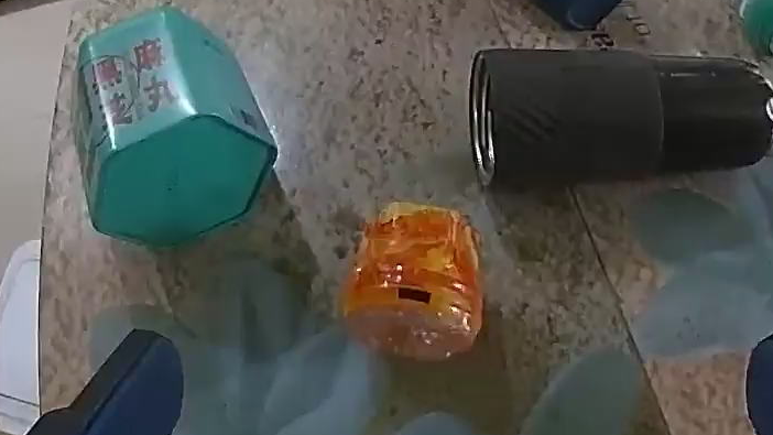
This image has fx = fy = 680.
1. From which side should air be blown at the black tumbler cup to move it toward the photo's middle, left or right?
Options: left | right
right
2. To line the orange jar up horizontally with the black tumbler cup in the image, which way should it not slide, left or right?
Options: right | left
left
